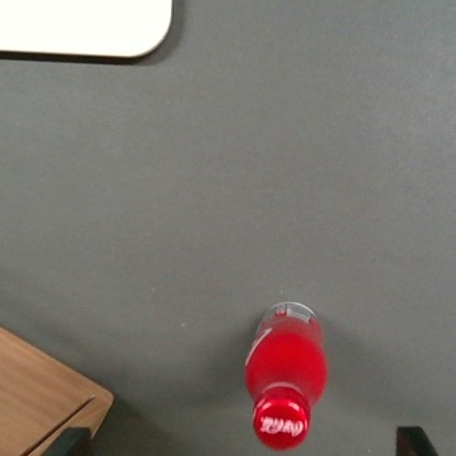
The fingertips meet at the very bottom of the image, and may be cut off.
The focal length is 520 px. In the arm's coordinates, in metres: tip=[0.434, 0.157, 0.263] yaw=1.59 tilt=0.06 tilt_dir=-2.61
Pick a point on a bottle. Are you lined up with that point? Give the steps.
Bottle: pixel (286, 363)
Where the gripper would land: (270, 298)
Gap right in the image: about 0.014 m
Gap up in the image: about -0.015 m
Image right, in the arm's axes = (cos(yaw), sin(yaw)) = (cos(1.59), sin(1.59)) = (-0.019, 1.000)
Image up, in the arm's axes = (-sin(yaw), cos(yaw)) = (-1.000, -0.019)
Move = gap right * image right + gap up * image up = 0.014 * (-0.019, 1.000) + (-0.015) * (-1.000, -0.019) = (0.015, 0.014) m
New position = tip + move = (0.434, 0.157) + (0.015, 0.014) = (0.449, 0.171) m
Distance to move = sqrt(0.015^2 + 0.014^2) = 0.021 m
Lined up (within 0.02 m)? 0.021 >= 0.02, so no
